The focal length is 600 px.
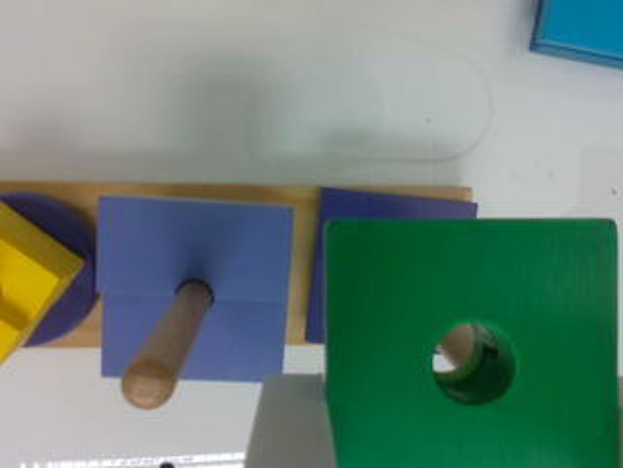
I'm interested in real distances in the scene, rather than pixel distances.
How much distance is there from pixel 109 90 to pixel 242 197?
89 millimetres

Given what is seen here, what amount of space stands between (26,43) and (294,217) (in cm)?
16.4

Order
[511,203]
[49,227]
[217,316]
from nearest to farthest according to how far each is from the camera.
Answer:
[217,316] < [49,227] < [511,203]

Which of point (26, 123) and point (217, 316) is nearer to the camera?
point (217, 316)

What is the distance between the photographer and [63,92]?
31.3 centimetres

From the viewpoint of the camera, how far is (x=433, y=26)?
0.32 meters

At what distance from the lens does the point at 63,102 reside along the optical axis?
0.31 metres

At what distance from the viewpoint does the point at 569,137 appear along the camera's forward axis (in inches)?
13.03

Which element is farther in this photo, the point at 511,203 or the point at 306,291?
the point at 511,203

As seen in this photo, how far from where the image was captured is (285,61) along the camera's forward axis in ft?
1.04

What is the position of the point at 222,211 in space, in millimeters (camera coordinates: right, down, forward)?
(-35, -9, 237)

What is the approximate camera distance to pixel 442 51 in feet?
1.06

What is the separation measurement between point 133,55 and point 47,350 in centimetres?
16.2

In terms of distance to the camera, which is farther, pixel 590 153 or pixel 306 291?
pixel 590 153

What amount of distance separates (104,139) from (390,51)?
0.520 ft

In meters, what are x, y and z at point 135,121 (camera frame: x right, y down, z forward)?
(-0.093, -0.059, 0.317)

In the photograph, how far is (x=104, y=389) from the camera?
32.7cm

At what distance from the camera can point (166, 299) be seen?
24.2 cm

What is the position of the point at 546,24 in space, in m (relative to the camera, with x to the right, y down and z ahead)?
(0.117, -0.105, 0.302)

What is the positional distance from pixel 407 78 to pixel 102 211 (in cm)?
17.7

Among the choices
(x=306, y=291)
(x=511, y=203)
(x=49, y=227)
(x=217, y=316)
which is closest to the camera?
(x=217, y=316)

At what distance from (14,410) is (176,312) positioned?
190mm

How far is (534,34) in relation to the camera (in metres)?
0.32
